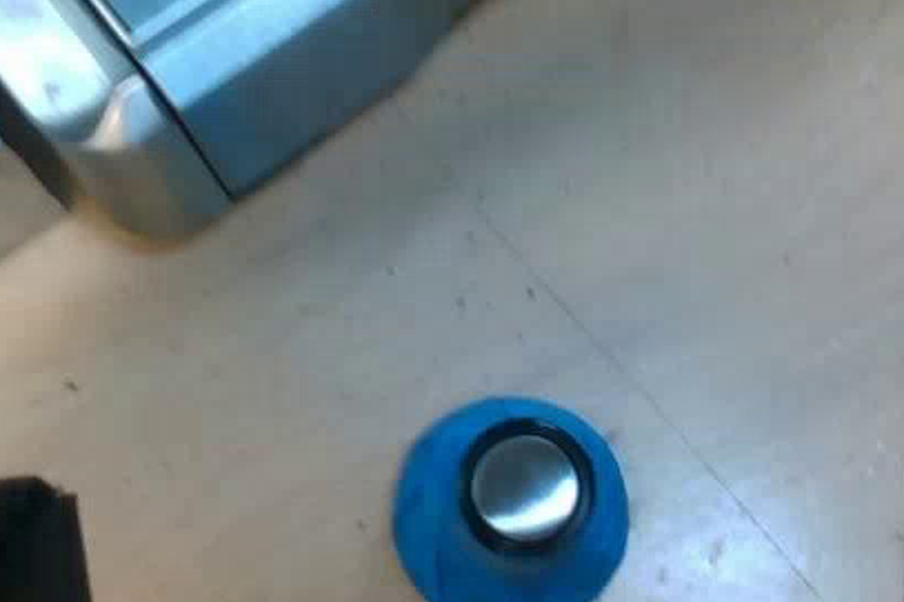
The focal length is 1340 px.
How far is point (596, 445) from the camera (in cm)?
29.1
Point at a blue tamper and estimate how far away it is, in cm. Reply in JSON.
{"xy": [509, 512], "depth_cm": 22.8}
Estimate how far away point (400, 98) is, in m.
0.322
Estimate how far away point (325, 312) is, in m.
0.307
